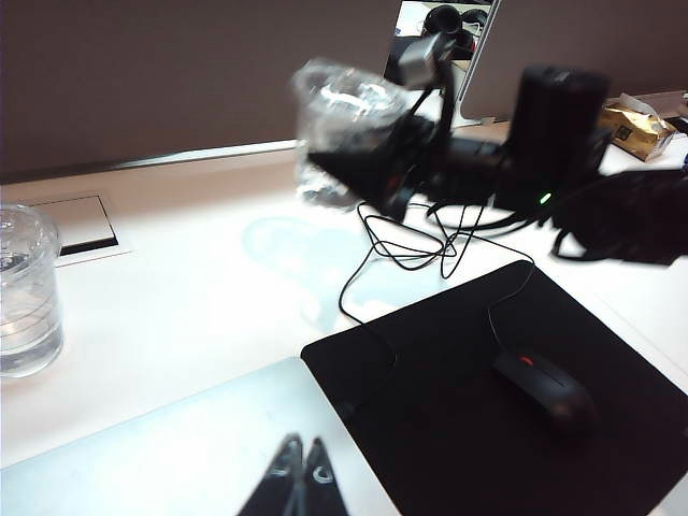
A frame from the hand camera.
How much distance separates the camera from point (662, 257), in millimetres? Leave out the unit.
=> 359
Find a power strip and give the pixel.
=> no power strip in this image
How far off is point (600, 406) from whoever took this picture, in millimetres? Leave out the unit.
=> 508
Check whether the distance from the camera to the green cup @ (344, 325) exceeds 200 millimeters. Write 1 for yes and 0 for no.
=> not in the image
